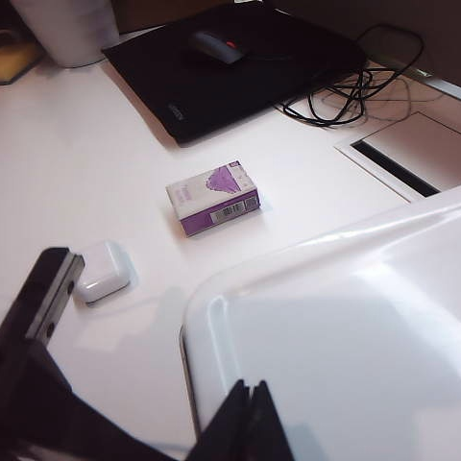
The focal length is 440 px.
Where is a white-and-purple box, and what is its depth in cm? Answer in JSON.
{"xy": [214, 197], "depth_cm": 39.6}
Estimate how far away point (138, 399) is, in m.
0.297
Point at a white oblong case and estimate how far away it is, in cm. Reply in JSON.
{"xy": [105, 271], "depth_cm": 36.0}
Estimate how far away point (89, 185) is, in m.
0.490
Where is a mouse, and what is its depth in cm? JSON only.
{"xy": [216, 43], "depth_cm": 60.8}
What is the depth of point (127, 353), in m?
0.324
